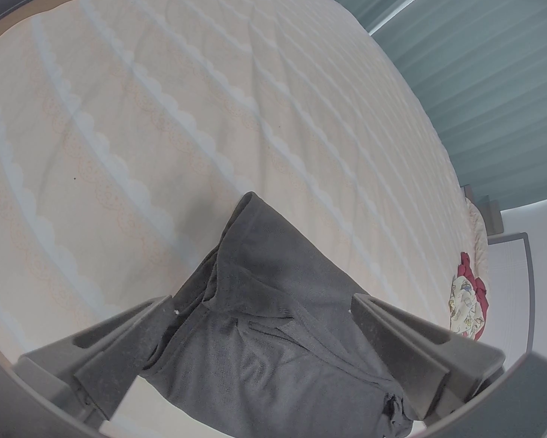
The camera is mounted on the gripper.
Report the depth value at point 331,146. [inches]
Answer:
10 inches
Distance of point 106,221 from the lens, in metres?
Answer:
0.12 metres
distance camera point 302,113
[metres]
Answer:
0.25 metres
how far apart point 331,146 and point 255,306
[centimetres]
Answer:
23 centimetres
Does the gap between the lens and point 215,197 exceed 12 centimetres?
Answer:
Yes
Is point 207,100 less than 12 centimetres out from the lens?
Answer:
No
